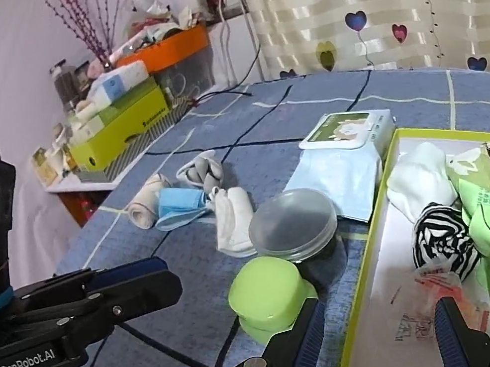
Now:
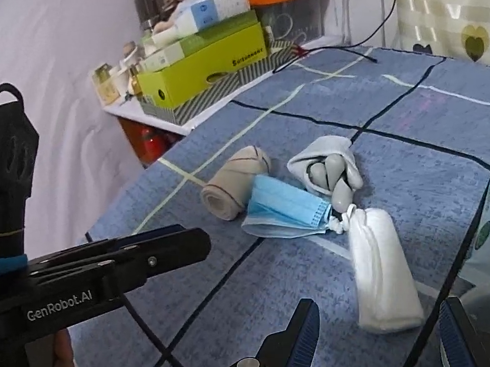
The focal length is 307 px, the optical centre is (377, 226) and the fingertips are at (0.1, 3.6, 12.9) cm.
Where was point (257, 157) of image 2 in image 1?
[161, 179]
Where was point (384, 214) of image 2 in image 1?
[240, 189]
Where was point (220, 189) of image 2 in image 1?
[139, 204]
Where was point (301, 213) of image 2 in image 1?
[187, 202]
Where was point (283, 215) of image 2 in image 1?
[178, 208]
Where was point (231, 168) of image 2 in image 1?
[144, 190]
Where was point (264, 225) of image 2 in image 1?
[168, 219]
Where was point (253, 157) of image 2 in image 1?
[158, 180]
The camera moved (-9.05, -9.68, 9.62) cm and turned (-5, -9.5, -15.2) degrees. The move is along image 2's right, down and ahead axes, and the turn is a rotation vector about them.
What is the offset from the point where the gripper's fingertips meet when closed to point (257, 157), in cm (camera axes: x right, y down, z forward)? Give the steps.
Same point in image 1: (161, 179)
Lens distortion: too large to triangulate
Depth by eye ≈ 28.5 cm
Right of the camera ≈ -12.0 cm
Down from the camera ≈ -6.9 cm
Offset = (right, down, depth) - fingertips = (-12.0, -6.9, 28.5) - (0.1, 3.6, 12.9) = (-12.1, -10.5, 15.6) cm
If I closed now, would that point be between the fingertips? no
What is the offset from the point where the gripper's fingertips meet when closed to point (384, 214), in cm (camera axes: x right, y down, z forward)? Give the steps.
Same point in image 1: (240, 189)
Lens distortion: too large to triangulate
Depth by eye ≈ 24.8 cm
Right of the camera = (x - centre x) · depth / focal length = (384 - 377) · 24.8 / 307 = 0.6 cm
Down from the camera = (y - centre y) · depth / focal length = (214 - 226) · 24.8 / 307 = -1.0 cm
Offset = (right, down, depth) - fingertips = (0.6, -1.0, 24.8) - (0.1, 3.6, 12.9) = (0.5, -4.6, 11.9) cm
If I closed now, would that point be between the fingertips? no
